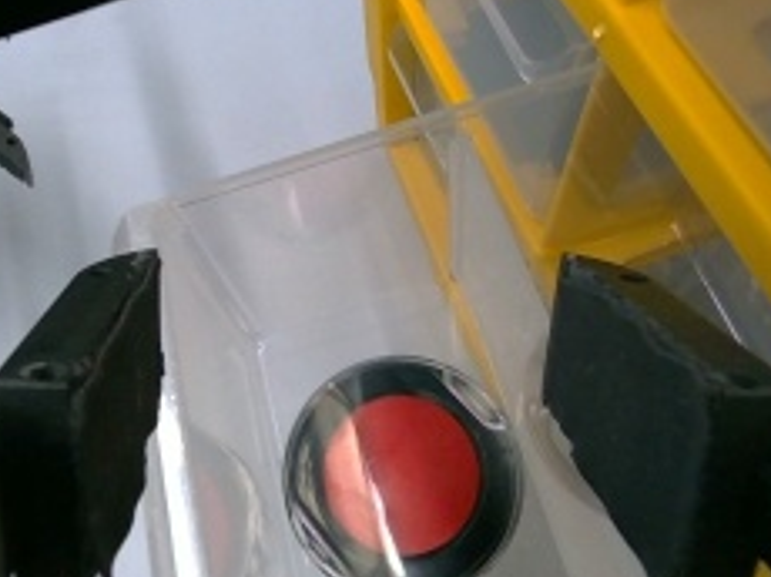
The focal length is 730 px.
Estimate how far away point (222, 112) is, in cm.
41.7
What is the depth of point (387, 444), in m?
0.202
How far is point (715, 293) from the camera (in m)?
0.199
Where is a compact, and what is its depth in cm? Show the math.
Position in the image: (400, 454)
Edge pixels: (286, 479), (517, 479)
Apparent size = 517 - 286 = 231 px
Real size ≈ 6.1 cm
Distance = focal length × real size / apparent size = 730 × 6.1 / 231 = 19.3 cm
